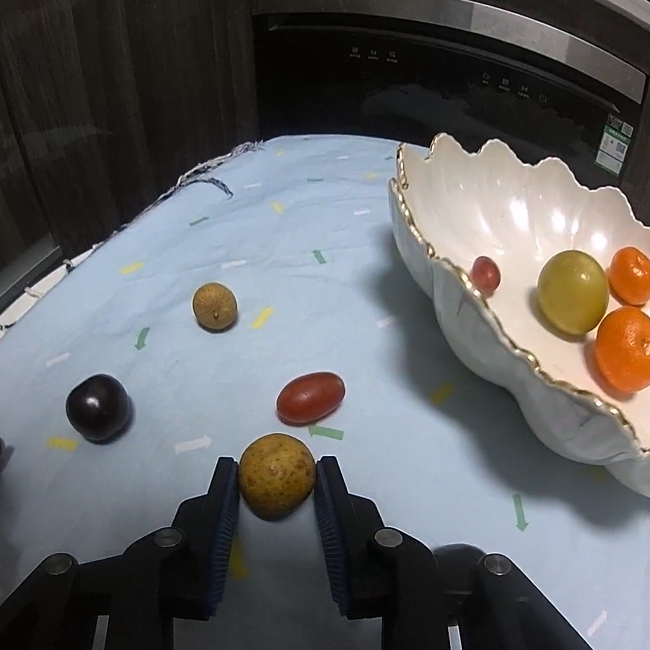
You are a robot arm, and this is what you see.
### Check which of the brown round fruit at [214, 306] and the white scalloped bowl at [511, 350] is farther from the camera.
the brown round fruit

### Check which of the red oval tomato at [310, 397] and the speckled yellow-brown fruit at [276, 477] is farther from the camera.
the red oval tomato

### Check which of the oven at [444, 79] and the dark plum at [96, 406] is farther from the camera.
the oven

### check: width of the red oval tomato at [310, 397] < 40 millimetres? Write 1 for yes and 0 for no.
1

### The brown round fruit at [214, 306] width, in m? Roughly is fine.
0.02 metres

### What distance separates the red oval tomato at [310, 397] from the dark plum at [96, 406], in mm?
86 millimetres

